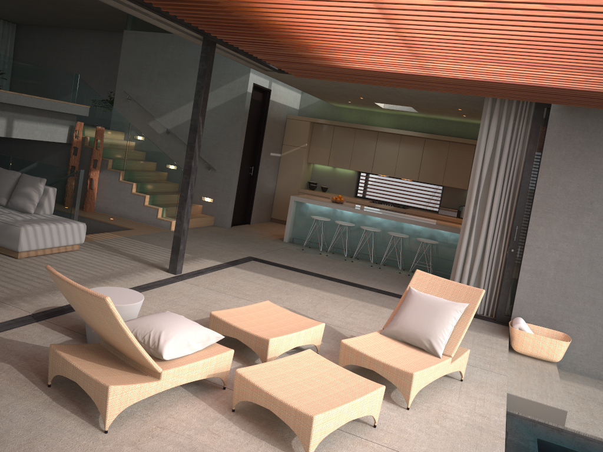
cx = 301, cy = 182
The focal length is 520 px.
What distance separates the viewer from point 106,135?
393 inches

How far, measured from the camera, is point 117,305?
4008 millimetres

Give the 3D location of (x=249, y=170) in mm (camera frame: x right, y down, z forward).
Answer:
(-1129, -259, 11277)

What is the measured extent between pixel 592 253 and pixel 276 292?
380 cm

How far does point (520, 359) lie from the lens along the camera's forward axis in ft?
19.5

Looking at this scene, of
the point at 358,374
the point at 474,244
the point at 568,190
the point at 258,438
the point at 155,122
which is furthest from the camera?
the point at 155,122

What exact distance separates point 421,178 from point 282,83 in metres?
3.74

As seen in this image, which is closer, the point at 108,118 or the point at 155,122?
the point at 108,118

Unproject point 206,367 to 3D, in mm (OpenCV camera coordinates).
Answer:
(-651, 1269, 3563)

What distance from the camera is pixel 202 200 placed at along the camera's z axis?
10.7m

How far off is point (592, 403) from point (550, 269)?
1539 millimetres

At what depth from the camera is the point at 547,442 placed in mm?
4410

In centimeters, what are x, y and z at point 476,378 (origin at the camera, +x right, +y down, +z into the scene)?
(160, 179, 475)

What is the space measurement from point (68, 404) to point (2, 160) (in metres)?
6.02

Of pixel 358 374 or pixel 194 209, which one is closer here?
pixel 358 374

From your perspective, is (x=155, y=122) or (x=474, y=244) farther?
(x=155, y=122)

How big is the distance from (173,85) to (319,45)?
6880 mm

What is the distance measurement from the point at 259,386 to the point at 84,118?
8374mm

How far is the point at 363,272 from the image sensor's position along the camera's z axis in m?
8.43

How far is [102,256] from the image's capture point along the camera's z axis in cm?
677

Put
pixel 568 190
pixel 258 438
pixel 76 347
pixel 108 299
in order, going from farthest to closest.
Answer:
1. pixel 568 190
2. pixel 76 347
3. pixel 258 438
4. pixel 108 299

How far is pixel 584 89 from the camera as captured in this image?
192 inches

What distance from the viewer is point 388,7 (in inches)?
131
